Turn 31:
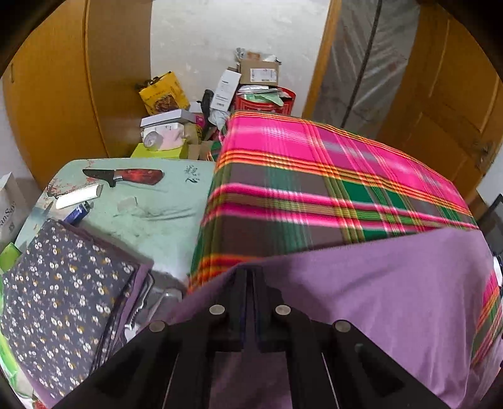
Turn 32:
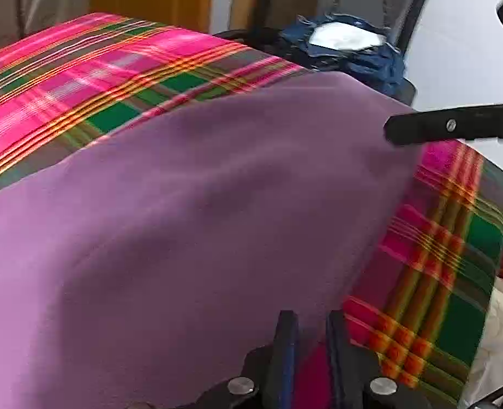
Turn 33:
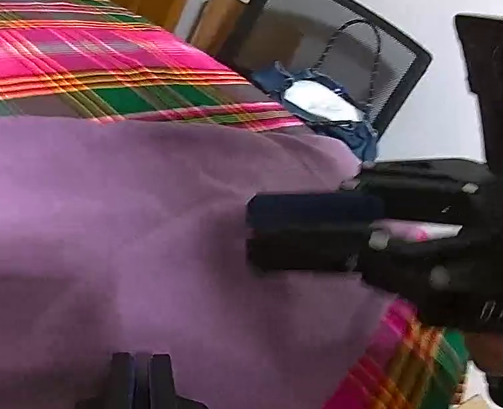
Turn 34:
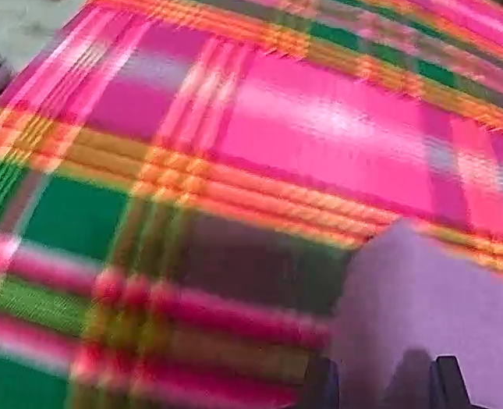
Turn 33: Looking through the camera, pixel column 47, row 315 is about 111 millimeters away.
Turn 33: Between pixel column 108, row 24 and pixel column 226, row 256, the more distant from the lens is pixel column 108, row 24.
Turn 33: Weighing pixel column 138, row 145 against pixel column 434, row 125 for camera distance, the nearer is pixel column 138, row 145.
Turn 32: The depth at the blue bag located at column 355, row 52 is 612 millimeters.
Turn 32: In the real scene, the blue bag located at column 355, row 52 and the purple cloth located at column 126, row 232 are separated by 624 millimeters, point to point.
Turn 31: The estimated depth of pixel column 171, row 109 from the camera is 874 millimeters.
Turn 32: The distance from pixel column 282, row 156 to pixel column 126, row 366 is 146 millimeters.
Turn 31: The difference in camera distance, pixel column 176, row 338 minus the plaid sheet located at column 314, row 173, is -154 millimeters.
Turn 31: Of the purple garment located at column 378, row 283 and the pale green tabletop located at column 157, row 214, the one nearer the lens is the purple garment.
